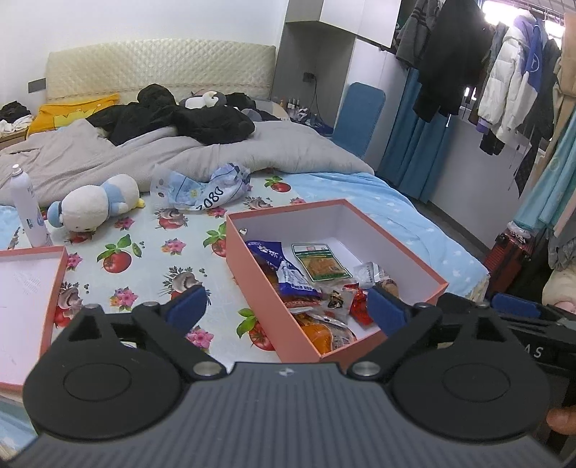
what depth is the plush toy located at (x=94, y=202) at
Approx. 50.8cm.

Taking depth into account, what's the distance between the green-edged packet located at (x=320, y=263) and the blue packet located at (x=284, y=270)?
Approx. 13.2cm.

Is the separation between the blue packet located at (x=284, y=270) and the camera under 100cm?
Yes.

